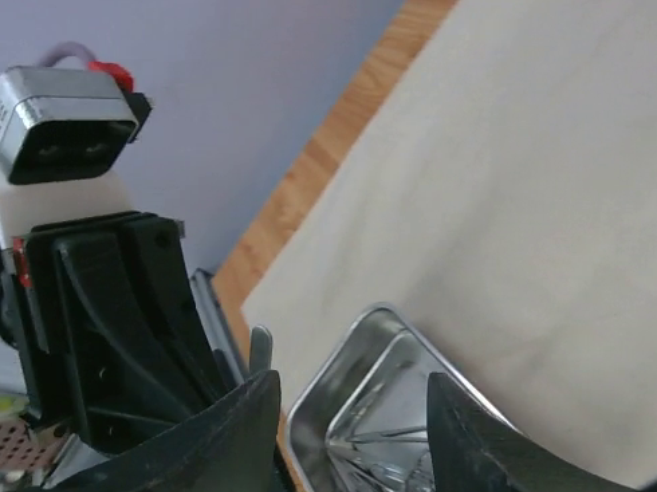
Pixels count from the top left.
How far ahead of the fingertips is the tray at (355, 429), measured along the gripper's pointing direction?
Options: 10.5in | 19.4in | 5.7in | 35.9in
5.7in
